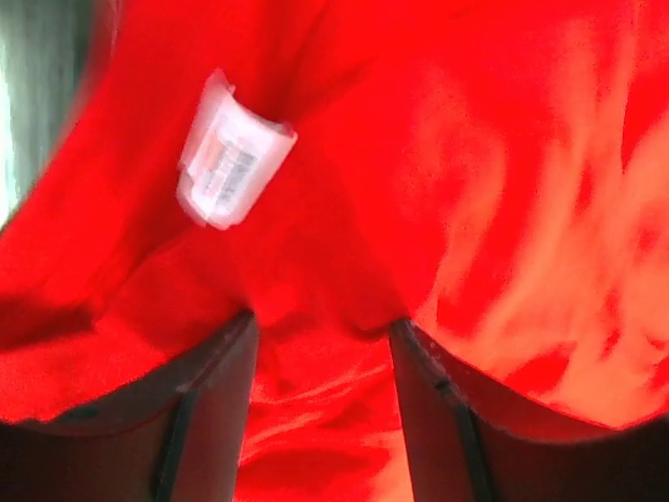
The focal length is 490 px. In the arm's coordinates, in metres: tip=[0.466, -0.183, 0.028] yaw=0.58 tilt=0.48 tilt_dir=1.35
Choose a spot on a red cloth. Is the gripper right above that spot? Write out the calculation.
Red cloth: pixel (503, 177)
Where the gripper would land: (321, 327)
Error right in the image ≈ 0.053 m
Error up in the image ≈ 0.043 m
Image right, in the arm's axes = (cos(yaw), sin(yaw)) = (cos(0.58), sin(0.58)) = (0.836, 0.548)
Image up, in the arm's axes = (-sin(yaw), cos(yaw)) = (-0.548, 0.836)
Move = error right × image right + error up × image up = 0.053 × (0.836, 0.548) + 0.043 × (-0.548, 0.836) = (0.021, 0.065) m
New position = tip + move = (0.466, -0.183) + (0.021, 0.065) = (0.487, -0.118) m
Distance to move = √(0.021² + 0.065²) = 0.068 m
Lined up (within 0.02 m)? 0.068 ≥ 0.02, so no
